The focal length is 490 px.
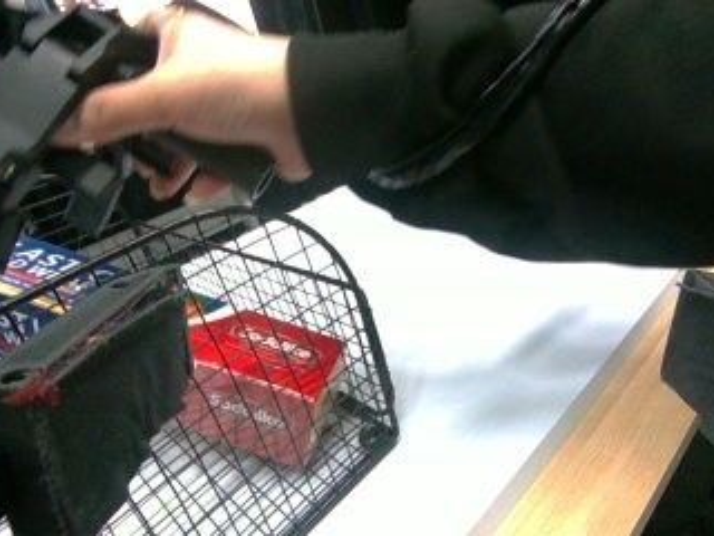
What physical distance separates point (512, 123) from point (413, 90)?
3.9 cm

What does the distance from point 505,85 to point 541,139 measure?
0.024 metres

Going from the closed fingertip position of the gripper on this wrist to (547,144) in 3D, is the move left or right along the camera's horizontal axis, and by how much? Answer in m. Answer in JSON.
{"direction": "right", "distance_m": 0.056}

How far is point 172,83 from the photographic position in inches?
7.78

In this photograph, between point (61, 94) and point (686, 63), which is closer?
point (686, 63)

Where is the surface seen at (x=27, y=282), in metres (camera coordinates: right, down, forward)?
(-0.187, 0.008, 0.283)

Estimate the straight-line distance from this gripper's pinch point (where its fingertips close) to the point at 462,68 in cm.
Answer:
10.4

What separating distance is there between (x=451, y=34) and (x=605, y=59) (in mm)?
54

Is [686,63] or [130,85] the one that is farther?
[130,85]

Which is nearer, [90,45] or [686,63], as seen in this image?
[686,63]

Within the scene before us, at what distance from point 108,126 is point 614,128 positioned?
0.202 metres

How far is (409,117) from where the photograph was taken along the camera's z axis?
0.183 m

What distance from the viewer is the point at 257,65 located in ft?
0.615

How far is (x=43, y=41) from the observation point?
21.3 centimetres

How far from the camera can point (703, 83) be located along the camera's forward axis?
145 millimetres

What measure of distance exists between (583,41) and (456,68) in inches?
1.76

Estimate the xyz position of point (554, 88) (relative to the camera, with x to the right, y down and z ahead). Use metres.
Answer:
(0.072, -0.065, 0.171)

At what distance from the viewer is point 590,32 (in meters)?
0.164

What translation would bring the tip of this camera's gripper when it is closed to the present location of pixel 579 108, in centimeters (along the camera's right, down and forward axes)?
(6.3, -6.4, 5.5)

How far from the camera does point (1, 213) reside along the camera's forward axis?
9.08 inches

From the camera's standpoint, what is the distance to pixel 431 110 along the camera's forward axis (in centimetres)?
18.0

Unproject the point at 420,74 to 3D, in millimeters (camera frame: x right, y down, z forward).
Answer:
(24, -71, 176)

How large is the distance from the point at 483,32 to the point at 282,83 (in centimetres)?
7.6

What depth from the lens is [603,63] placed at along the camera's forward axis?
6.34 inches
